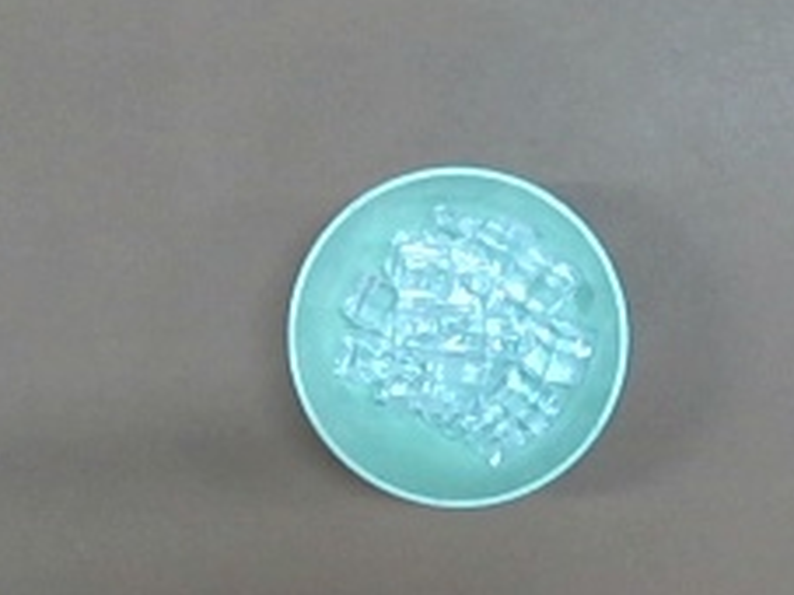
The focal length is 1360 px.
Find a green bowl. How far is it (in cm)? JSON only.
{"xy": [449, 337], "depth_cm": 56.2}
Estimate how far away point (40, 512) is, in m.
0.606
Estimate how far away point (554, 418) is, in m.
0.562
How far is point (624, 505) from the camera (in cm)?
59.6
